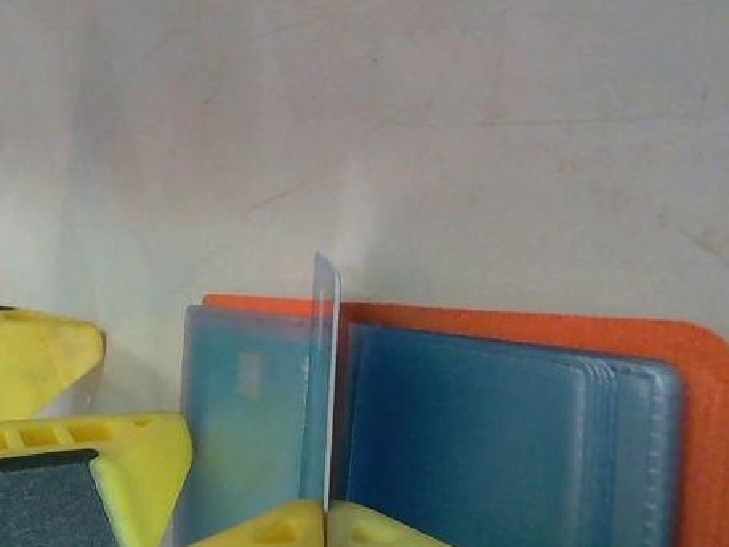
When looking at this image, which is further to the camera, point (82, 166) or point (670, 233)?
point (82, 166)

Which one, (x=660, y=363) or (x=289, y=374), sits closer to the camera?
(x=660, y=363)

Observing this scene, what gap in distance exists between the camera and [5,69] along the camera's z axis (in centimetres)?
36.8

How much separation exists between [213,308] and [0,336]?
4.01 inches

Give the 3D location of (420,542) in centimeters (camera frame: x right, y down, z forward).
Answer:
(0.7, 3.3, 7.7)

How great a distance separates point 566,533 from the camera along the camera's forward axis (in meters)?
0.10

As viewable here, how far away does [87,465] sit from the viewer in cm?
12.6

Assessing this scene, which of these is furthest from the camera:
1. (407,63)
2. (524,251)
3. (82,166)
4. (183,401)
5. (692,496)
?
(82,166)

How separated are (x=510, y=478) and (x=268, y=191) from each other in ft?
0.33

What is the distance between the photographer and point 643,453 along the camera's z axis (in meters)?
0.09

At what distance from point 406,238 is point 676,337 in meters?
0.06

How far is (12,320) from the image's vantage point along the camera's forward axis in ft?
0.73

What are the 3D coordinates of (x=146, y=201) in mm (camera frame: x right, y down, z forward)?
(-77, -25, 219)

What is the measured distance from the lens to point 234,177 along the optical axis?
18.1 cm

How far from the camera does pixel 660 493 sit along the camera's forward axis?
3.56 inches

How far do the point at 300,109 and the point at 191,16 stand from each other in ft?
0.24

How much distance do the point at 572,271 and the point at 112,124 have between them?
0.662 ft

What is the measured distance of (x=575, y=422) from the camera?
0.323 feet

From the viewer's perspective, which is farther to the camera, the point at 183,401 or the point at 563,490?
the point at 183,401

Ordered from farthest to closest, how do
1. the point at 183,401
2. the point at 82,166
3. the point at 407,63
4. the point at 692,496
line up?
1. the point at 82,166
2. the point at 183,401
3. the point at 407,63
4. the point at 692,496

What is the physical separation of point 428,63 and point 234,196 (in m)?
0.07

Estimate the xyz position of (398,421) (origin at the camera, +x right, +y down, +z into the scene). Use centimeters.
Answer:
(0.7, 2.9, 12.4)

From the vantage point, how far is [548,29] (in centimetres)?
11.5
